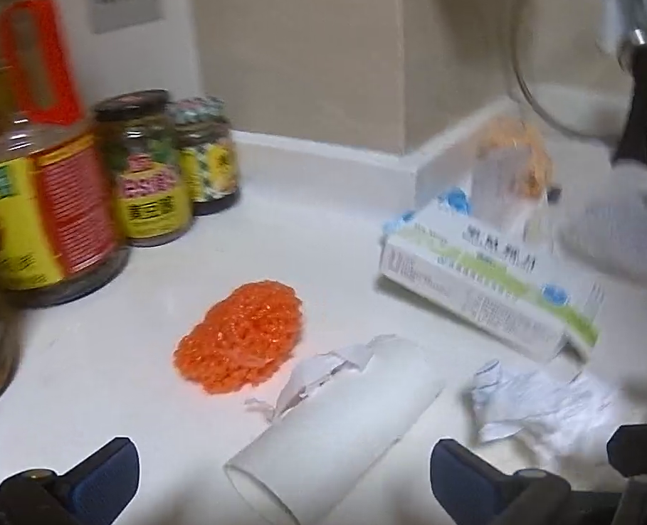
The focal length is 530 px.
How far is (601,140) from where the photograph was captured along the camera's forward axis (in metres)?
0.67

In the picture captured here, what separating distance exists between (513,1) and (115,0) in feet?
1.51

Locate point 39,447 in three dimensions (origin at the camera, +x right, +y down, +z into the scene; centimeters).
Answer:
(-15.5, 9.8, 24.7)

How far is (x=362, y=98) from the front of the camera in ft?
1.39

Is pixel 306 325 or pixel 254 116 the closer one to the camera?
pixel 306 325

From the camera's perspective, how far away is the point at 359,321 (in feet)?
1.10

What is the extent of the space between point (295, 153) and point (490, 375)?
289mm

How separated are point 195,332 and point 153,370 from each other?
0.149 ft

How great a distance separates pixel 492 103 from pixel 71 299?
49.4 cm

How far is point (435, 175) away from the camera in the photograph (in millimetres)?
447

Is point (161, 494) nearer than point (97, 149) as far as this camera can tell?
Yes

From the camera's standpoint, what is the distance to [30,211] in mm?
323

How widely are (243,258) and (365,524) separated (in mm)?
250

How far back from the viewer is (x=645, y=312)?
1.075 ft

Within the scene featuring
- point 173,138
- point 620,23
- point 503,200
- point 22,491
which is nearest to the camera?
point 22,491

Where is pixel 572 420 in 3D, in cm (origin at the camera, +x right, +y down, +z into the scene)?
(11.2, 6.7, 21.0)

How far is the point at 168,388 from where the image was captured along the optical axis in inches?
11.34

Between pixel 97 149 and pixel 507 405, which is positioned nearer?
pixel 507 405

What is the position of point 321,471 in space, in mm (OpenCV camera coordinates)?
(0, 87, 209)

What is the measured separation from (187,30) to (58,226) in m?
0.26

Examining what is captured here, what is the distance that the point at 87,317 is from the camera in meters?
0.35

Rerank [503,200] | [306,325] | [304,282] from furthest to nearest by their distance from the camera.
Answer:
1. [503,200]
2. [304,282]
3. [306,325]

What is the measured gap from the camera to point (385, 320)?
1.095 feet
